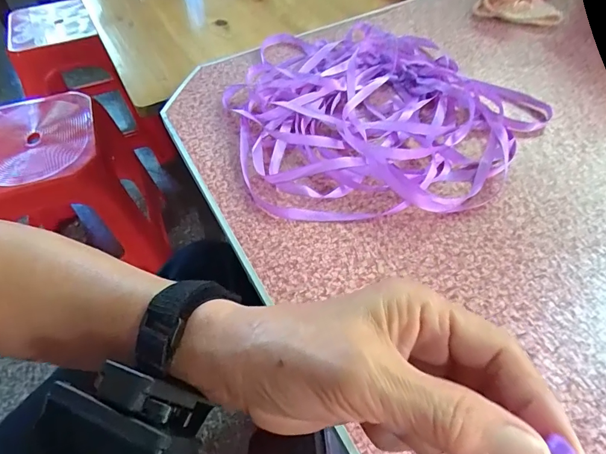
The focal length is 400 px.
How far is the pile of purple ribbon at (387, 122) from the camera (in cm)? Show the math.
Endpoints: (240, 137), (552, 110)
True size ≈ 32.2 cm
Size in the image = sqrt((552 - 240)^2 + (137 - 110)^2) = 313 px
Depth = focal length * true size / size in the image = 400 * 32.2 / 313 = 41.2 cm
